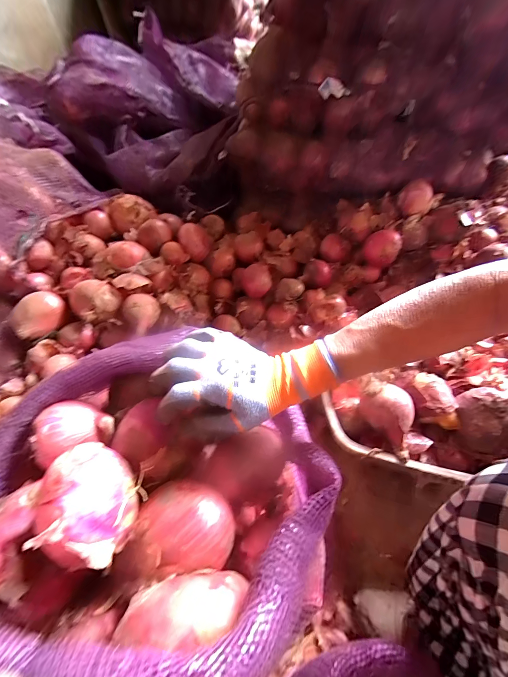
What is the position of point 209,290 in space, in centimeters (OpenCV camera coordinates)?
(-12.2, -13.4, 78.6)

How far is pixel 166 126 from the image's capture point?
1.084 metres

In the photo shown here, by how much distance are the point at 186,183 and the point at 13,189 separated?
442 millimetres

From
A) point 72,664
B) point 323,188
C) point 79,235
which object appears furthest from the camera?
point 323,188

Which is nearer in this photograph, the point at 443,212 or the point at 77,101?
the point at 443,212

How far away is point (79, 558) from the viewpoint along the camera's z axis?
0.658 feet

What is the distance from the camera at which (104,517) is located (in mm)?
217

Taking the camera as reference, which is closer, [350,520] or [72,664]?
[72,664]

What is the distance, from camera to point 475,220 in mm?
711

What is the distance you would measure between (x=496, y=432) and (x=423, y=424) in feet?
0.307

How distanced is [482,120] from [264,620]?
1.069 metres

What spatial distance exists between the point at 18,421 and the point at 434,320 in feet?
1.351

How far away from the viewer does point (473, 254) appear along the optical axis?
2.450 ft

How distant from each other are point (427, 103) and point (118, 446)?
1.004 meters

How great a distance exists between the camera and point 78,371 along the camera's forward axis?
303 millimetres

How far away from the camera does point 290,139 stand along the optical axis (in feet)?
2.543

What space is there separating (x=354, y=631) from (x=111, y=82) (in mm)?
1455

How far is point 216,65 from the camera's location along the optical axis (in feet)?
4.001

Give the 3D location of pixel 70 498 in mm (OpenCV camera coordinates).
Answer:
(-134, 116, 206)

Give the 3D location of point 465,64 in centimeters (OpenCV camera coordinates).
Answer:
(45.6, -59.1, 60.9)

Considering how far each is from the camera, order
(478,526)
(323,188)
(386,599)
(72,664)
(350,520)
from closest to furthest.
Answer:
(72,664)
(478,526)
(386,599)
(350,520)
(323,188)

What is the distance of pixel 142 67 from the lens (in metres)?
1.012

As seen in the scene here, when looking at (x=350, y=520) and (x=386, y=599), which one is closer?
(x=386, y=599)
